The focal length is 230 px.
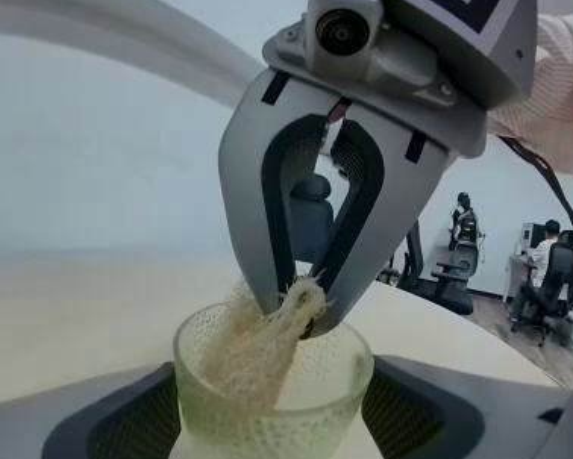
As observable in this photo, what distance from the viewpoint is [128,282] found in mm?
336

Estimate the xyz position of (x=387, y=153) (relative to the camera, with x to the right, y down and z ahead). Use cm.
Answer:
(4.9, -3.7, 10.5)

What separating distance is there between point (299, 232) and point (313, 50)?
0.885 metres

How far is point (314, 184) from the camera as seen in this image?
109.2 cm

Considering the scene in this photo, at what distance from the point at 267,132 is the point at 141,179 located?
25.09 inches

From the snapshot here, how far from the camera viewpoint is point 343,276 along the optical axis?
0.349 feet

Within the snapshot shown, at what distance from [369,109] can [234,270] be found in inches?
18.39

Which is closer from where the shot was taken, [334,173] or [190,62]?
[190,62]

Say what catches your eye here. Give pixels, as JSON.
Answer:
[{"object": "pale green dimpled glass cup", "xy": [272, 432]}]

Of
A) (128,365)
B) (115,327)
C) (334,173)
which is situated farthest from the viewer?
(334,173)

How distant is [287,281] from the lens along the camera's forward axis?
106mm

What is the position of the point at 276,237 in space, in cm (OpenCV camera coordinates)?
(-0.5, 0.4, 11.1)

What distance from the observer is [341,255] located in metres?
0.107

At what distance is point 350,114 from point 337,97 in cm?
1.1

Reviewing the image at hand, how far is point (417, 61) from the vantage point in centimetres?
9.0

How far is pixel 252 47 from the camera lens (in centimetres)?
68.6

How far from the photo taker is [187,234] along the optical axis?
29.15 inches

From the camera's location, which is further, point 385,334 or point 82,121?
point 82,121
